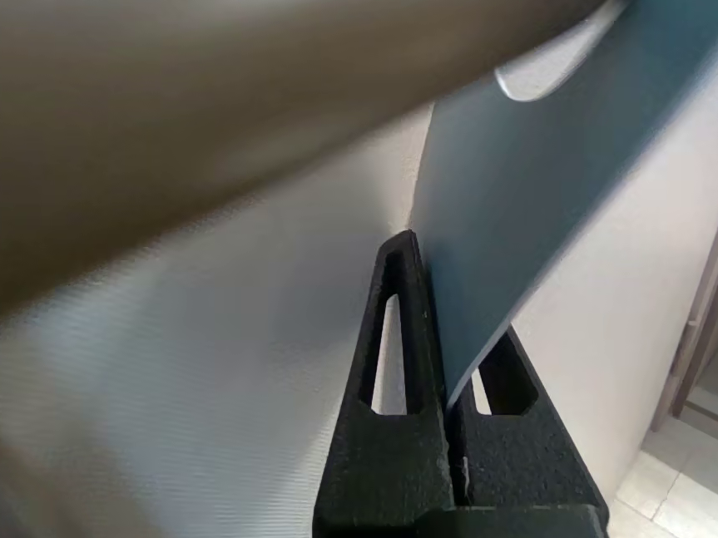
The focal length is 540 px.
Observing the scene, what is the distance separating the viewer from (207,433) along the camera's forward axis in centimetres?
16.0

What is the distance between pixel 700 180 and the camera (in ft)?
1.95

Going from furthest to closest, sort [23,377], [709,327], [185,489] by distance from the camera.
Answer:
[709,327], [185,489], [23,377]

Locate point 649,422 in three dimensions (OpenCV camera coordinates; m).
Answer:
(0.569, 0.300, 1.040)

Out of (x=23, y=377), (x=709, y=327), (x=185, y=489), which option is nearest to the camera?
(x=23, y=377)

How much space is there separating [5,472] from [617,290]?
490 millimetres

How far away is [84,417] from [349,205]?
0.09 metres

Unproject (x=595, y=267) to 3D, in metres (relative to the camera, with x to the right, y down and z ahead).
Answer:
(0.181, -0.001, 0.410)

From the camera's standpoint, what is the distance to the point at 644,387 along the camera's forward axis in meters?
0.82

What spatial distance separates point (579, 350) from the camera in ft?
1.52

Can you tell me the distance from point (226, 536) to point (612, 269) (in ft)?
1.25

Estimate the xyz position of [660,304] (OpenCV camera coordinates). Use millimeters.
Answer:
(379, 45, 669)

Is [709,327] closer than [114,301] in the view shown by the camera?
No

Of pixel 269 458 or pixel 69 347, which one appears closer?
pixel 69 347

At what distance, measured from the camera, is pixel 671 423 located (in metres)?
1.09

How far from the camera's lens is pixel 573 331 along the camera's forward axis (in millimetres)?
433

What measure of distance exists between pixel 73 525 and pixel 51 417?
0.03m

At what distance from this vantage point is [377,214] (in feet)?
0.58

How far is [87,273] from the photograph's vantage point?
0.12 metres

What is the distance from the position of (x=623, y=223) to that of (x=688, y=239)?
300 mm

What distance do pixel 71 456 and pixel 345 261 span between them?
9.3cm

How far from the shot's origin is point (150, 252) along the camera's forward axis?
12.4 cm

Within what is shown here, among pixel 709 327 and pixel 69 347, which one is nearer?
pixel 69 347
